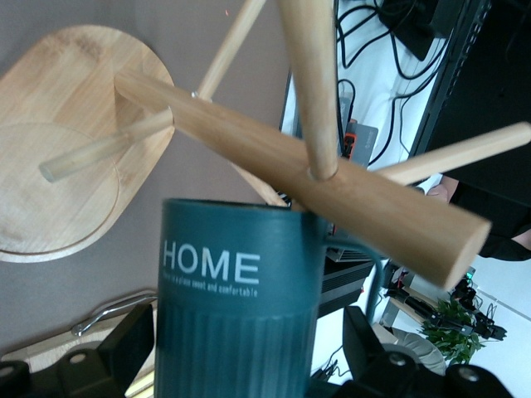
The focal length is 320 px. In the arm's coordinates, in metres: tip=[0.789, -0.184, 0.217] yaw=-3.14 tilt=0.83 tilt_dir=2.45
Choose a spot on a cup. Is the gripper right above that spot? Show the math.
Cup: pixel (241, 269)
Spot straight below the gripper: (247, 324)
Gap right in the image ≈ -0.010 m
Gap up in the image ≈ 0.056 m
Image right, in the arm's axes = (cos(yaw), sin(yaw)) = (cos(-3.14), sin(-3.14)) = (-1.000, -0.002)
Image up, in the arm's axes = (-sin(yaw), cos(yaw)) = (0.002, -1.000)
Move = gap right · image right + gap up · image up = -0.010 · (-1.000, -0.002) + 0.056 · (0.002, -1.000) = (0.010, -0.056) m
New position = tip + move = (0.789, -0.184) + (0.010, -0.056) = (0.799, -0.240) m
Length of the move = √(0.010² + (-0.056)²) = 0.057 m
Lined up (within 0.02 m)? 0.057 ≥ 0.02, so no
